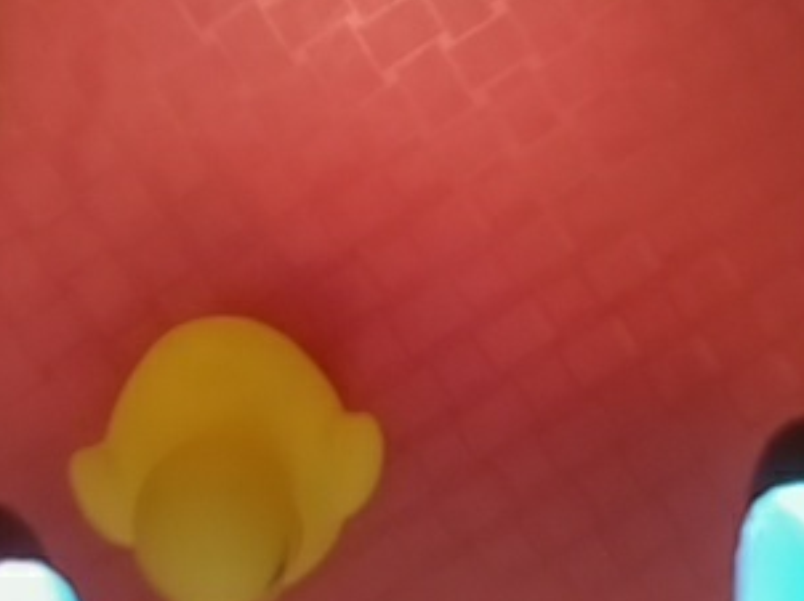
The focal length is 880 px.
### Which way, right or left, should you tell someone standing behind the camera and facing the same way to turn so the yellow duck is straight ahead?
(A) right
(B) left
B

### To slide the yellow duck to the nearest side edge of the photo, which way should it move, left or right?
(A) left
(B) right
A

